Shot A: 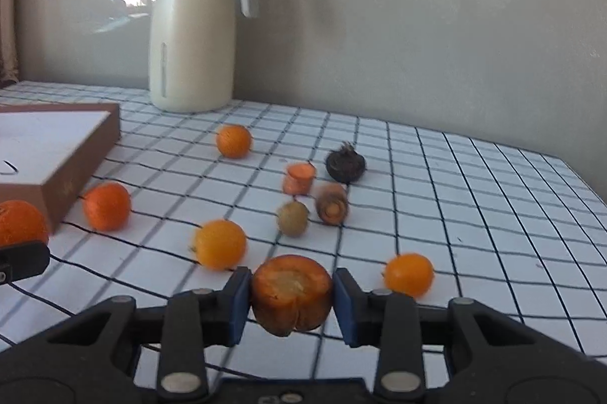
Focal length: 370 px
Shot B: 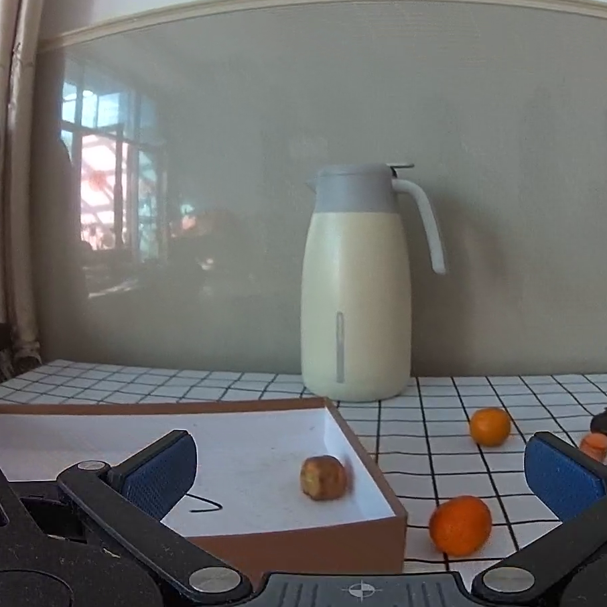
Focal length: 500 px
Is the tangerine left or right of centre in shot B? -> right
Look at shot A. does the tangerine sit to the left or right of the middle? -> left
